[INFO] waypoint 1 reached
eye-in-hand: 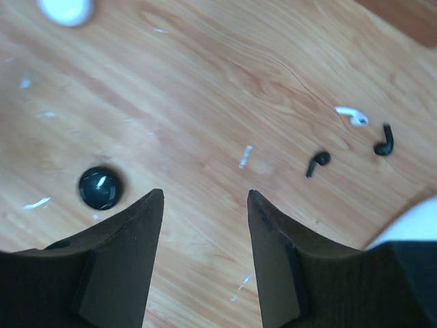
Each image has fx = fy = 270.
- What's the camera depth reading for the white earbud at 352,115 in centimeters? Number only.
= 26.8
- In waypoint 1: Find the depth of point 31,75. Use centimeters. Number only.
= 28.6
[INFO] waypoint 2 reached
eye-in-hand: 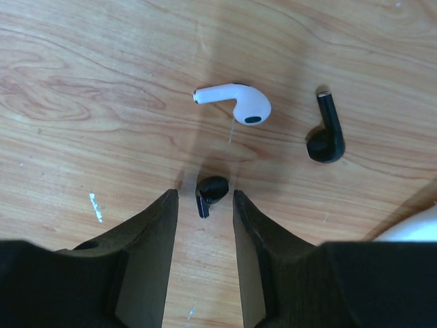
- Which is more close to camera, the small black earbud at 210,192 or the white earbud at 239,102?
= white earbud
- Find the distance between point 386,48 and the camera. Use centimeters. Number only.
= 10.0
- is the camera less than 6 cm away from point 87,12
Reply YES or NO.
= NO
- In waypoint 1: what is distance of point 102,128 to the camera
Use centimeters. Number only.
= 29.0
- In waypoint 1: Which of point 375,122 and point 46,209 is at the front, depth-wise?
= point 375,122
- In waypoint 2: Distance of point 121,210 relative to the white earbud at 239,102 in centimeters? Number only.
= 10.6
